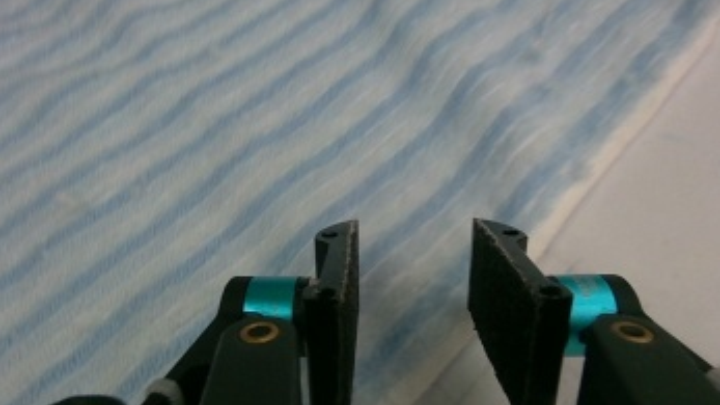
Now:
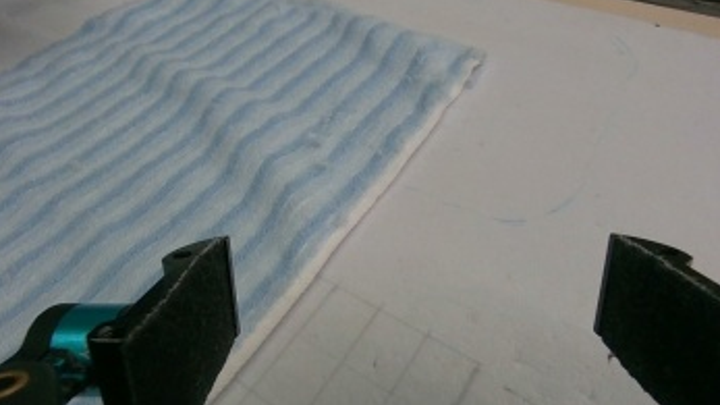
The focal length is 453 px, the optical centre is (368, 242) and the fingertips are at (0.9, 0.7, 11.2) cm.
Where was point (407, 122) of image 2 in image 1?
[665, 39]
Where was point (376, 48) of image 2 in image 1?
out of view
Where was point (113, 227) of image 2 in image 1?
[263, 140]
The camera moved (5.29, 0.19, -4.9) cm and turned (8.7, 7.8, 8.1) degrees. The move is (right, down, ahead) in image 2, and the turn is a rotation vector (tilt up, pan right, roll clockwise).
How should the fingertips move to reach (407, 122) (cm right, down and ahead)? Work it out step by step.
Match in image 1: (665, 39)
Lens distortion: small
With the camera's turn undone = (665, 39) rotated by (-8.7, -7.8, -8.1) degrees = (548, 97)
Disparity in x = 548 - 407 = 141 px
Pixels from centre = 548 - 368 = 180 px
Depth = (focal length * move right - pixels from centre * move ahead) / disparity = (453 * 5.29 - 180 * (-4.9)) / 141 = (2396.37 - (-882)) / 141 = 3278.37 / 141 = 23.3 cm
Right of the camera = (x - centre x) * depth / focal length = (407 - 368) * 23.3 / 453 = 2.0 cm
Down from the camera = (y - centre y) * depth / focal length = (122 - 242) * 23.3 / 453 = -6.2 cm
Offset = (right, down, depth) - fingertips = (2.0, -6.2, 23.3) - (0.9, 0.7, 11.2) = (1.1, -6.9, 12.1) cm
Is that point where the fingertips would close? no
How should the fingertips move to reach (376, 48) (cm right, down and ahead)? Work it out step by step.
Match in image 1: out of view, so can't triangulate
Estimated depth ~ 27.5 cm
Right of the camera = (x - centre x) * depth / focal length = (376 - 368) * 27.5 / 453 = 0.5 cm
Down from the camera = (y - centre y) * depth / focal length = (48 - 242) * 27.5 / 453 = -11.8 cm
Offset = (right, down, depth) - fingertips = (0.5, -11.8, 27.5) - (0.9, 0.7, 11.2) = (-0.4, -12.5, 16.3) cm
Is that point where the fingertips would close? no
